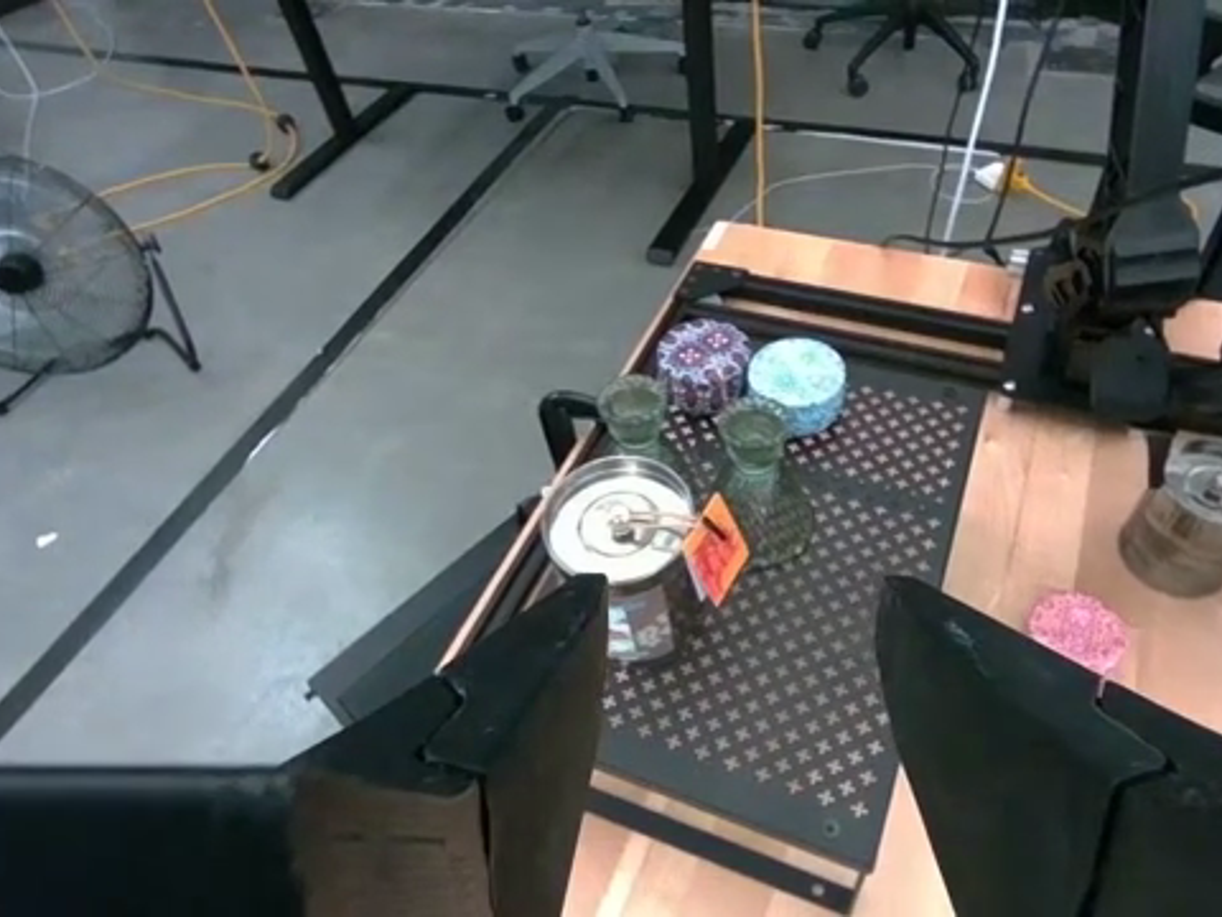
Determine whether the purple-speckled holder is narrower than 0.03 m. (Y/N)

N

